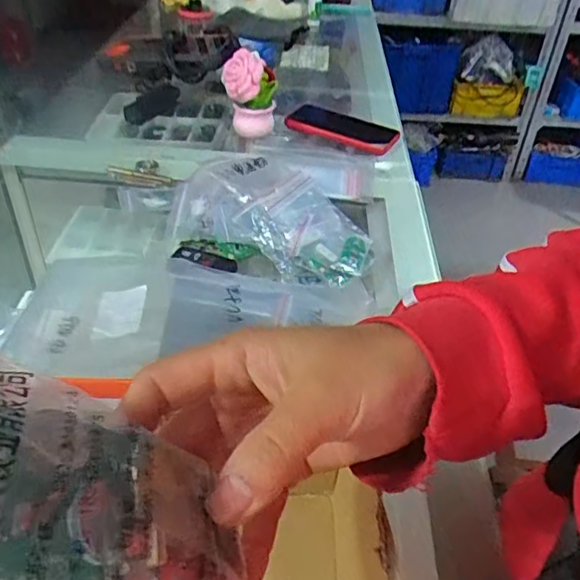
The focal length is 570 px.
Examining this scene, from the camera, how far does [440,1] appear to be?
207.0 cm

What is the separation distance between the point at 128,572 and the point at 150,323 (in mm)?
306

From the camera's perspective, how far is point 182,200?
24.61 inches

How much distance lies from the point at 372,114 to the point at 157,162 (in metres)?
0.90

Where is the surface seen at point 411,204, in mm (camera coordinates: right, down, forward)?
(157, -110, 736)

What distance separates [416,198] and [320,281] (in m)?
0.27

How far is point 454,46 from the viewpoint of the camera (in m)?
2.12

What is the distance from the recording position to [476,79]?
86.10 inches

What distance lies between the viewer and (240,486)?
17.8 cm

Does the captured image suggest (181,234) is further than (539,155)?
No

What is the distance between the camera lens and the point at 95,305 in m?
0.46

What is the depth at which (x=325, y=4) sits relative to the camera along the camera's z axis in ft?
4.07

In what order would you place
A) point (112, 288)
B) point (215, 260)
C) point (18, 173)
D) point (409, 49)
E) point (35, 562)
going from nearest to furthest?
point (35, 562) → point (112, 288) → point (215, 260) → point (18, 173) → point (409, 49)

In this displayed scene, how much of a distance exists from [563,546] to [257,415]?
0.19 metres

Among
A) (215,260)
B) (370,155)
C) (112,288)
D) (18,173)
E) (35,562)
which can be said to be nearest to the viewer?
(35,562)

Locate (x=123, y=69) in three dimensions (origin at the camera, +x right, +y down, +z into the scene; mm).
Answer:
(-256, -339, 876)

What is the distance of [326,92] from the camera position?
4.613ft

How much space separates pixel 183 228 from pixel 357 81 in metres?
0.91

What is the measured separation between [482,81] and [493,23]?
0.21 m

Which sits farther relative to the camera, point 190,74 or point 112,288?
point 190,74

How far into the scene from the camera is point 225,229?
0.58 metres

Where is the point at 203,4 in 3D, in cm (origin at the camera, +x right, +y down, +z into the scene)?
(-18.5, -61.0, 121.7)

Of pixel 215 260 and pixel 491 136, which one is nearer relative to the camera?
pixel 215 260
